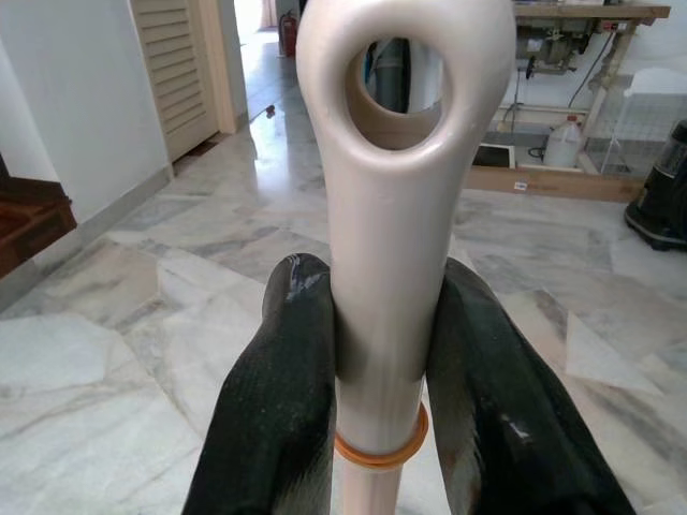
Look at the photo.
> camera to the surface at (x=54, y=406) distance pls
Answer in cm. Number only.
97.2
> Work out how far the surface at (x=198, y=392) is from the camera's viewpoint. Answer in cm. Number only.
99.9
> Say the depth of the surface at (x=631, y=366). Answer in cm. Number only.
106.3
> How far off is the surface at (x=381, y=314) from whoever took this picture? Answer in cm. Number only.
7.7
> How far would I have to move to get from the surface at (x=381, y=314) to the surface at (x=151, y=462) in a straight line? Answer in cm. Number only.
96.2
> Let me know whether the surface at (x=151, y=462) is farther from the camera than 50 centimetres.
Yes
